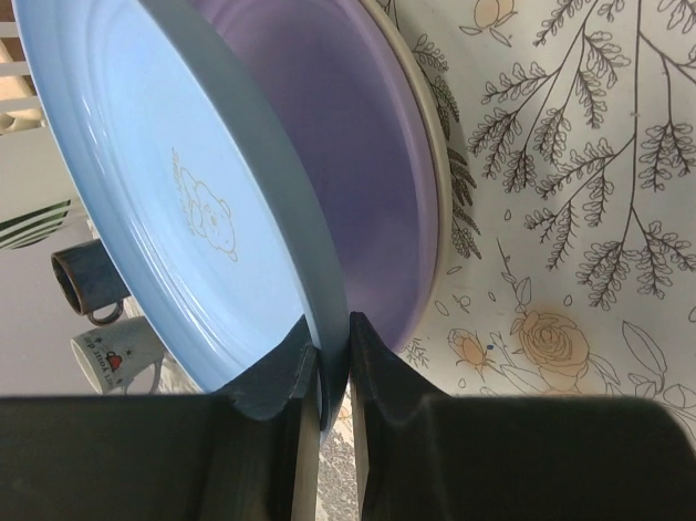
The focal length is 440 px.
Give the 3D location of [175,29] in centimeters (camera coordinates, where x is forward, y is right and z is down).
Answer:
(8.8, -3.5, -4.7)

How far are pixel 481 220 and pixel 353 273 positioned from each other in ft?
0.20

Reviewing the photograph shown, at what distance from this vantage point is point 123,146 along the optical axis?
200 millimetres

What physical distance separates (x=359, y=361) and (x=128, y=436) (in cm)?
6.9

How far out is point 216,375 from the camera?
0.733ft

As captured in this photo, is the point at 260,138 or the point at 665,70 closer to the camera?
the point at 260,138

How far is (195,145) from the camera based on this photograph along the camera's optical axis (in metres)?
0.16

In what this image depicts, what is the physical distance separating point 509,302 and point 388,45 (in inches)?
4.15

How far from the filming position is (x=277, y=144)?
0.10 m

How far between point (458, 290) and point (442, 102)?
0.08 metres

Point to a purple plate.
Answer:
(361,162)

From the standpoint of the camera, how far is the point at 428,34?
0.513 feet

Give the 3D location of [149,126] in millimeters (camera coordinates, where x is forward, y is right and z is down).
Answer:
(172, -79, -54)

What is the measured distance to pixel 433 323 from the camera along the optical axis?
206mm

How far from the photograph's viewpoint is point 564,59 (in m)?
0.13

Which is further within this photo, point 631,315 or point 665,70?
point 631,315

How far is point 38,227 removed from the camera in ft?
1.20

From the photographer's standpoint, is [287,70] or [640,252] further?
[287,70]
